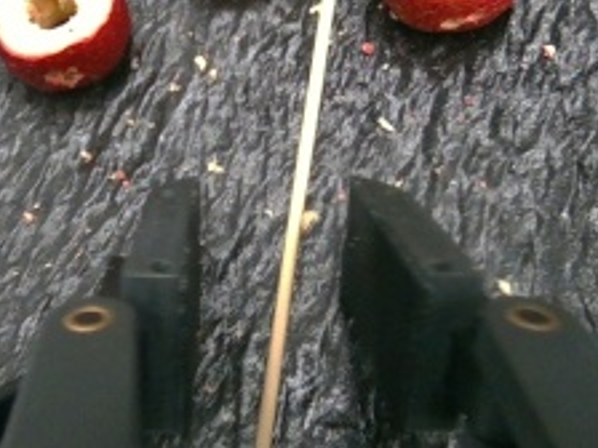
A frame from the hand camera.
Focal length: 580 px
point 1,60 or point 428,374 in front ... point 428,374
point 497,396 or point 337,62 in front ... point 497,396
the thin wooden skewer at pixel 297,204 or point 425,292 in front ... point 425,292
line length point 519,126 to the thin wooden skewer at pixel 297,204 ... 0.049 m
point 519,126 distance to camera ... 0.127 m
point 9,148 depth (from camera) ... 0.117 m
